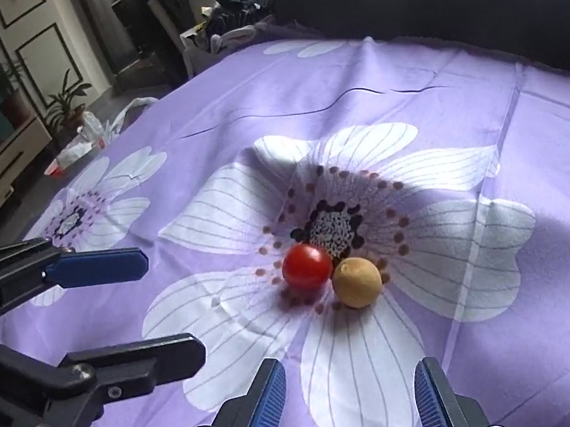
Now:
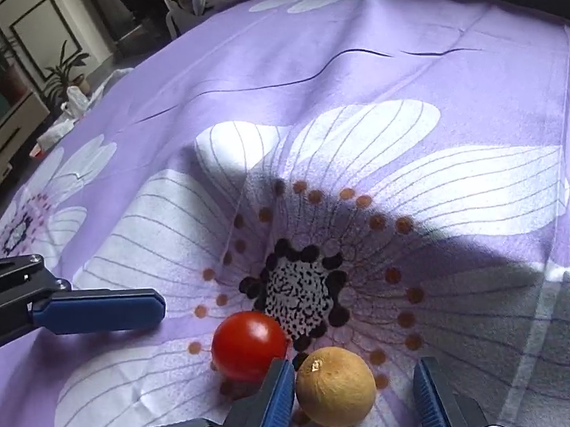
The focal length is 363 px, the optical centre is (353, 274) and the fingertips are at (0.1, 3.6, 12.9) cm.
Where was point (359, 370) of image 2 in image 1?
[370, 268]
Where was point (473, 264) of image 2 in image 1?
[438, 199]
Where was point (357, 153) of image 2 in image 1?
[367, 152]
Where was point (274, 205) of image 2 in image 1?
[316, 181]
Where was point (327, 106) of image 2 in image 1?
[343, 126]
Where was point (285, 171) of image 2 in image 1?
[323, 161]
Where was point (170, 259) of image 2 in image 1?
[239, 218]
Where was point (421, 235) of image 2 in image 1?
[407, 189]
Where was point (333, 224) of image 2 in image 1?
[354, 188]
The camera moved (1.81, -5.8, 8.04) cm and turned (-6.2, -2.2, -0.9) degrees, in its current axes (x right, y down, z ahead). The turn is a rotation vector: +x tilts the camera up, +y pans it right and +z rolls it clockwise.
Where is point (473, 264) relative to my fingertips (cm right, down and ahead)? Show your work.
Match in image 1: (438, 199)
Lens distortion: small
Without the rotation = (438, 199) rotated by (6.2, 2.2, 0.9) degrees = (457, 157)
Disparity in y = 157 - 264 = -107 px
Pixels from centre = 157 - 274 = -117 px
Depth = (focal length * move down - pixels from centre * move ahead) / disparity = (363 * (-5.8) - (-117) * 8.04) / (-107) = (-2105.4 - (-940.68)) / (-107) = -1164.72 / (-107) = 10.9 cm
Right of the camera: about 3.8 cm
Down from the camera: about -0.3 cm
Offset = (right, down, depth) - fingertips = (3.8, -0.3, 10.9) - (0.1, 3.6, 12.9) = (3.7, -3.9, -2.0) cm
Would the fingertips close on that exact spot? no
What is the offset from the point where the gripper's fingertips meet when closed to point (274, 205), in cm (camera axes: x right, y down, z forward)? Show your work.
Match in image 1: (316, 181)
Lens distortion: small
Without the rotation = (316, 181) rotated by (6.2, 2.2, 0.9) degrees = (331, 138)
Disparity in y = 138 - 205 = -67 px
Pixels from centre = 138 - 274 = -136 px
Depth = (focal length * move down - pixels from centre * move ahead) / disparity = (363 * (-5.8) - (-136) * 8.04) / (-67) = (-2105.4 - (-1093.44)) / (-67) = -1011.96 / (-67) = 15.1 cm
Right of the camera = (x - centre x) * depth / focal length = (274 - 353) * 15.1 / 363 = -3.3 cm
Down from the camera = (y - centre y) * depth / focal length = (205 - 274) * 15.1 / 363 = -2.9 cm
Offset = (right, down, depth) - fingertips = (-3.3, -2.9, 15.1) - (0.1, 3.6, 12.9) = (-3.4, -6.5, 2.2) cm
Would the fingertips close on that exact spot? no
